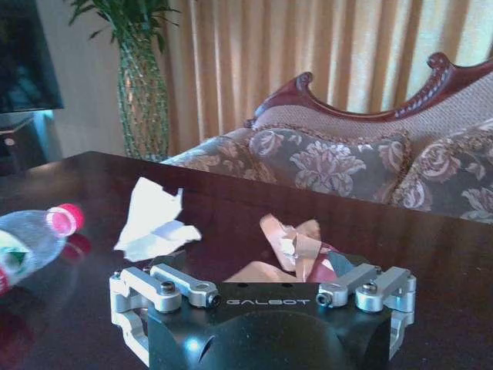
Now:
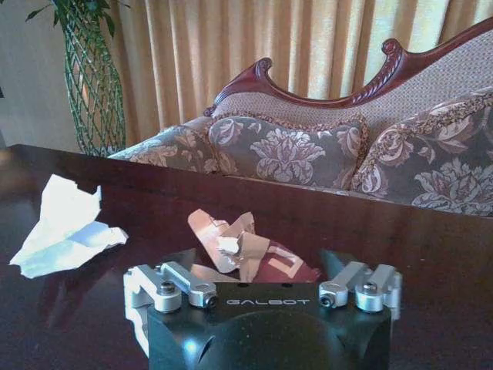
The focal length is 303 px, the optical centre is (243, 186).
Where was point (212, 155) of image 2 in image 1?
[252, 165]
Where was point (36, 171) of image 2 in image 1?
[110, 175]
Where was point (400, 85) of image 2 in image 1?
[447, 99]
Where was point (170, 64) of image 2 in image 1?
[212, 77]
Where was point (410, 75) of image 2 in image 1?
[458, 89]
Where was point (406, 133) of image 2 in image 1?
[453, 148]
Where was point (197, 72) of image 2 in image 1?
[238, 85]
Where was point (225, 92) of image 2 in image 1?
[266, 104]
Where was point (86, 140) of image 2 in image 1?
[133, 148]
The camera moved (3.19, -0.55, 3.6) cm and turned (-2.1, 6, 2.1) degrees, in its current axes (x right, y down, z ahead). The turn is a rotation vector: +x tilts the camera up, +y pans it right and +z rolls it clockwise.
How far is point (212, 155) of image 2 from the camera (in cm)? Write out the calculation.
Same point in image 1: (252, 165)
Lens distortion: small
Without the rotation = (252, 165) rotated by (2.1, -6, -2.1) degrees = (219, 154)
Parallax in x = 219 - 212 = 7 px, too small to triangulate
Depth by eye ~ 141.1 cm
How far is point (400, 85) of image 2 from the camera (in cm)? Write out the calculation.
Same point in image 1: (447, 99)
Lens distortion: small
Without the rotation = (447, 99) rotated by (2.1, -6, -2.1) degrees = (402, 86)
Parallax in x = 402 - 400 = 2 px, too small to triangulate
Depth by eye ~ 129.2 cm
